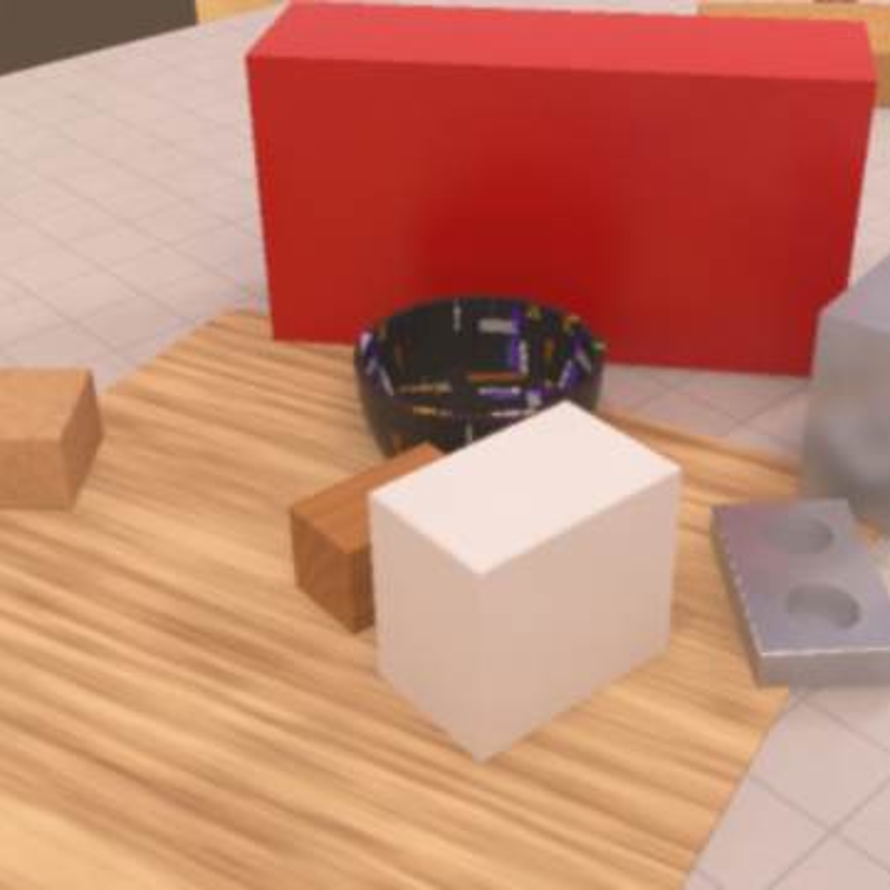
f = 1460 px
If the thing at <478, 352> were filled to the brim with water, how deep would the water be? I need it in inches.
~1.0 inches.
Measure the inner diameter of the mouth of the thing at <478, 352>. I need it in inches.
~3.0 inches.
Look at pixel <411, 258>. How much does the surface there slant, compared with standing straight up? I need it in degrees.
~0 degrees.
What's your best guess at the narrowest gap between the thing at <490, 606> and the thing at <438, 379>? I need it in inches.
~1.7 inches.
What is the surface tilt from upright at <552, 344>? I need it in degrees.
~8 degrees.
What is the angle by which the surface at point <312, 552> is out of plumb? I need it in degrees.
~0 degrees.
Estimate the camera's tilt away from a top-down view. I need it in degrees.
~57 degrees.
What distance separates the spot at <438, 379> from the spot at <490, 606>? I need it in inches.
~7.3 inches.
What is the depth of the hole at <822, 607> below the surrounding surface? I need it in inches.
~0.2 inches.
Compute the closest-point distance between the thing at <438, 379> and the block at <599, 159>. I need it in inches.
~0.3 inches.
